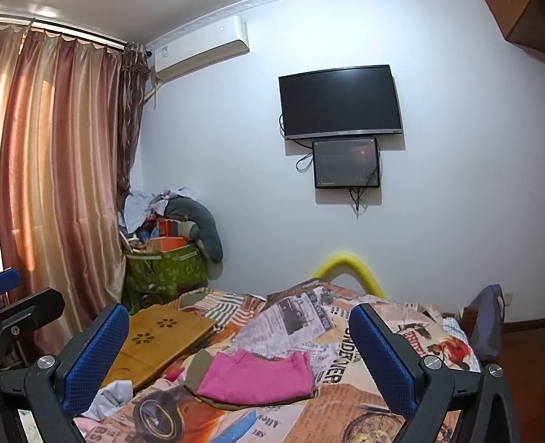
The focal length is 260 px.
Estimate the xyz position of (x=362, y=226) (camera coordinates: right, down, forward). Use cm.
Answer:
(55.0, 2.7, 154.7)

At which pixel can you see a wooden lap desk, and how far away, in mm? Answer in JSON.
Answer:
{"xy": [160, 339], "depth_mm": 780}

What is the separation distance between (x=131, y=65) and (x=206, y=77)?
2.488 ft

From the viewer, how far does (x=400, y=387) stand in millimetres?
76

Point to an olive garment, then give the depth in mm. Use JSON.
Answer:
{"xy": [201, 366], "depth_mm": 583}

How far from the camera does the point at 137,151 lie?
208.7 cm

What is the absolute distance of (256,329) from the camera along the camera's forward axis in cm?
79.5

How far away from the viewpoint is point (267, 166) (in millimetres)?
1726

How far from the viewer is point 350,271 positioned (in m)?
1.58

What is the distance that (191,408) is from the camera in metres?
0.44

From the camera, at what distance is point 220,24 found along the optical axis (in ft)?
5.04

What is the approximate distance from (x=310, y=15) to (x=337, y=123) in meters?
0.89

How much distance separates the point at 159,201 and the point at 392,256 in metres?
1.66

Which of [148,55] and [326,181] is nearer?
[326,181]

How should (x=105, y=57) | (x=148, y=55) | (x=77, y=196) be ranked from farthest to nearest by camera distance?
(x=148, y=55) > (x=105, y=57) > (x=77, y=196)

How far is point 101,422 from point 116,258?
1514 mm

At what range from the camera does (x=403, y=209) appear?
144.4 centimetres

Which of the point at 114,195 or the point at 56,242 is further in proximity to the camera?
the point at 114,195

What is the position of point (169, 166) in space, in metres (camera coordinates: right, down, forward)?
(-0.835, -0.461, 2.019)
